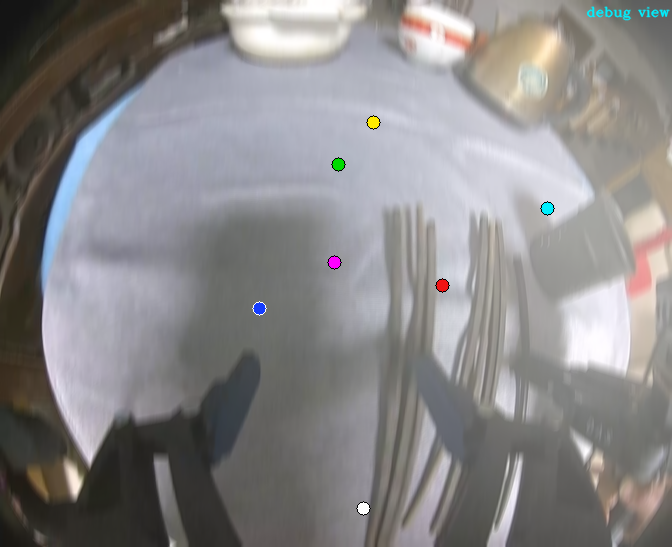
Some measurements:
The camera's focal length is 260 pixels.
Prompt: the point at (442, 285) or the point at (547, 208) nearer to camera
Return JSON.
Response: {"result": "point at (442, 285)"}

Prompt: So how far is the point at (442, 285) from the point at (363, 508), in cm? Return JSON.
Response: {"result_cm": 15.6}

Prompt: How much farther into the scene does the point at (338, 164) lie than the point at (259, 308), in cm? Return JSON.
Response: {"result_cm": 3.9}

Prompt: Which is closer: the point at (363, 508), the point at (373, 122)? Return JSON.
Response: {"result": "point at (363, 508)"}

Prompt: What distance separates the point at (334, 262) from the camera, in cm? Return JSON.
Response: {"result_cm": 15.6}

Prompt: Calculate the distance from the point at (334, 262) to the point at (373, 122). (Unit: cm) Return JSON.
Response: {"result_cm": 15.1}

